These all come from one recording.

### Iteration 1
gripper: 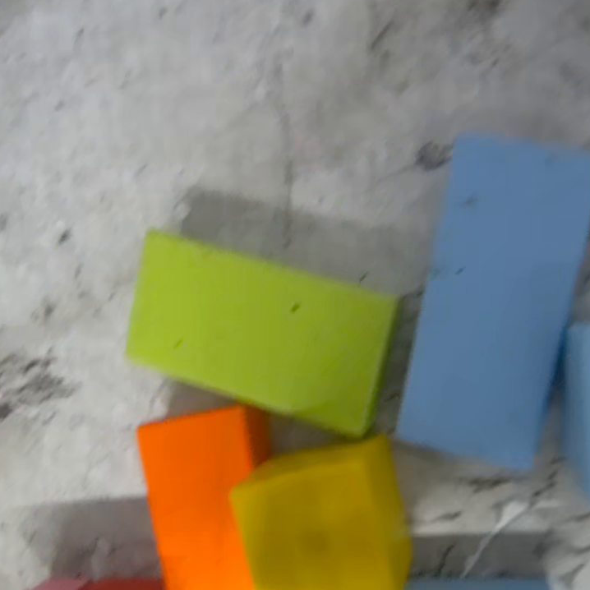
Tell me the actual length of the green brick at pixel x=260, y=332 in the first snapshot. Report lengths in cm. 6.1 cm

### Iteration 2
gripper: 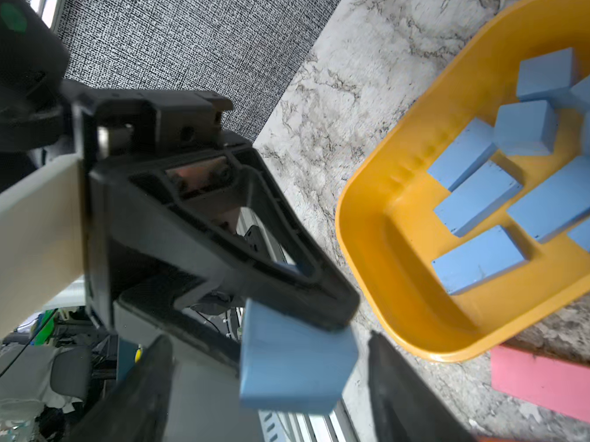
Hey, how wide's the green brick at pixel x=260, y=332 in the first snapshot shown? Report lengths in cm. 3.0 cm
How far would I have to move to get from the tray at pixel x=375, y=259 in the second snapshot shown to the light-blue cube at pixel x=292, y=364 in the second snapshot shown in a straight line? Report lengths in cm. 22.7 cm
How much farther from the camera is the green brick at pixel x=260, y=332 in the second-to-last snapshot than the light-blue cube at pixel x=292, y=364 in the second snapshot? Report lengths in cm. 3.8 cm
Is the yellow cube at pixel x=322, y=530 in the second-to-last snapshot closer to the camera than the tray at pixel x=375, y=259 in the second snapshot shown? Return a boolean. True
